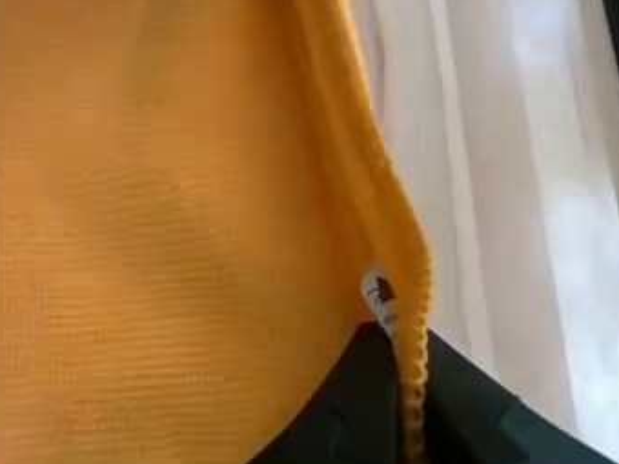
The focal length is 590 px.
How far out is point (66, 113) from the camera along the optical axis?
15.6 cm

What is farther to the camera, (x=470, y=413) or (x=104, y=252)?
(x=104, y=252)

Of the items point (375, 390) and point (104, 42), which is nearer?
point (375, 390)

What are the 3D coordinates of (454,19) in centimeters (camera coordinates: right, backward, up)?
(6.9, -28.5, 10.1)

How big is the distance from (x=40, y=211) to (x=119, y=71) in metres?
0.044

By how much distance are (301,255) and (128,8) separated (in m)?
0.084

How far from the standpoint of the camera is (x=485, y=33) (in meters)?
0.294

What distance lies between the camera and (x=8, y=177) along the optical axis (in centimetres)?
14.7

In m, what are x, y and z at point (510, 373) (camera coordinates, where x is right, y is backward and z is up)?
(0.082, -0.235, -0.058)

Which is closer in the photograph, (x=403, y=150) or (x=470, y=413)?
(x=470, y=413)

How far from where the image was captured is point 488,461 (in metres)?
0.061

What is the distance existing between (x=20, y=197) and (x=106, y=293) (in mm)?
31

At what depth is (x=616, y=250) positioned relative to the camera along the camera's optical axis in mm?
301

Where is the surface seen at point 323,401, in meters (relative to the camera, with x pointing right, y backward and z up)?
(0.002, -0.077, -0.022)

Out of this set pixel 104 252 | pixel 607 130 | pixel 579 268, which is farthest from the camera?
pixel 607 130

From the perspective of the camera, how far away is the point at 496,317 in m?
0.240

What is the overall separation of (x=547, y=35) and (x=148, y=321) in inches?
10.95

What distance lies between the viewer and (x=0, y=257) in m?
0.141

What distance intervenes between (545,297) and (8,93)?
0.723 ft

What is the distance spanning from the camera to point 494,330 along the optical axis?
237mm

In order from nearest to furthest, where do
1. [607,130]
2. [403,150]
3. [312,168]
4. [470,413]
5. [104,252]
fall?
[470,413] → [104,252] → [312,168] → [403,150] → [607,130]

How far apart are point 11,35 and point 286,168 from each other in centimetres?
7.8

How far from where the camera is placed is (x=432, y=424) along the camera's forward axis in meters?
0.070
